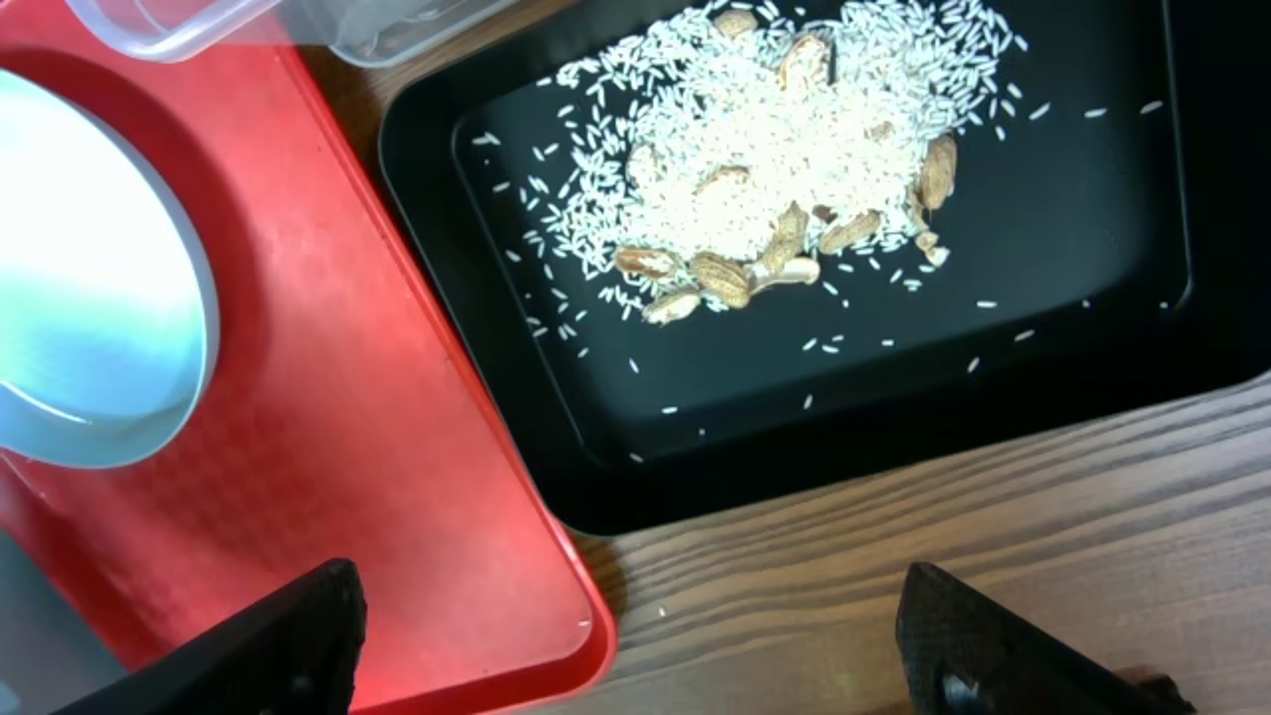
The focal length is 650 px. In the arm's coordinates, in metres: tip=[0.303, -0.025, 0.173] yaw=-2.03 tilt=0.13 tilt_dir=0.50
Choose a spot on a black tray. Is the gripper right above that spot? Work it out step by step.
Black tray: pixel (1069, 227)
Going straight down, the gripper lands at: (680, 291)
Gap right in the picture ~ 0.142 m
Gap up in the picture ~ 0.029 m
Picture right, in the arm's axes = (cos(yaw), sin(yaw)) = (cos(-2.03), sin(-2.03)) = (-0.443, -0.896)
Picture up, in the arm's axes = (-sin(yaw), cos(yaw)) = (0.896, -0.443)
Move = gap right * picture right + gap up * picture up = 0.142 * (-0.443, -0.896) + 0.029 * (0.896, -0.443) = (-0.037, -0.140) m
Target = tip + move = (0.303, -0.025) + (-0.037, -0.140) = (0.266, -0.165) m
Length of the move = sqrt((-0.037)**2 + (-0.140)**2) = 0.145 m
Lined up (within 0.02 m)? 0.145 >= 0.02, so no
